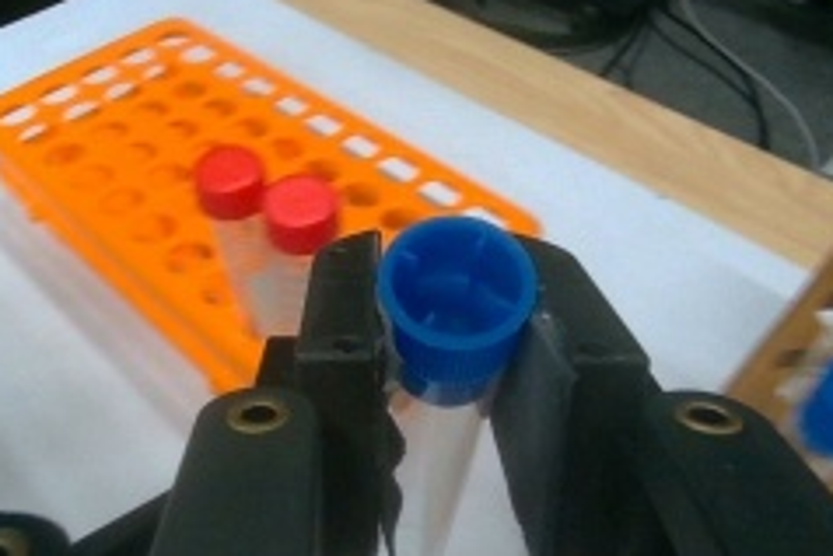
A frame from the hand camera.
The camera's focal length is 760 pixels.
how wide is the red cap at (299,208), more than 4 cm? Reply YES or NO.
NO.
Which is closest to the camera between the red cap at (299,208) and the blue-capped test tube at (460,281)?
The blue-capped test tube.
